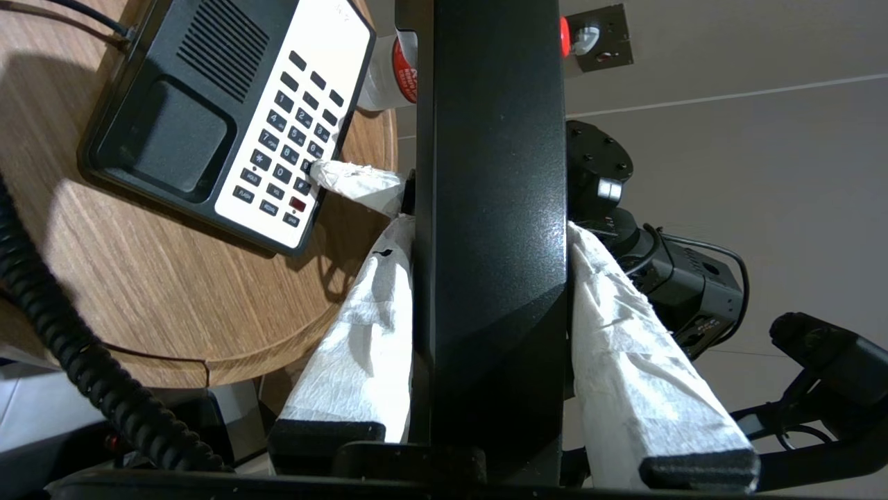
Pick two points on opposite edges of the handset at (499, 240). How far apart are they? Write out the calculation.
True size ≈ 3.3 cm
Edges: (415, 246), (564, 237)
Size in the image = √((564 - 415)² + (246 - 237)²) = 149 px
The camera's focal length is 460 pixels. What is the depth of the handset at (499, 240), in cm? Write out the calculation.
Distance = focal length × true size / size in the image = 460 × 3.3 / 149 = 10.2 cm
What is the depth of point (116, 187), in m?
0.254
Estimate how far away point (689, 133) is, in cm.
90.7
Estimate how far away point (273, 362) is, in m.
0.362
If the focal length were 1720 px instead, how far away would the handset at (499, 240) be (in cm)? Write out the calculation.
Distance = focal length × true size / size in the image = 1720 × 3.3 / 149 = 38.1 cm
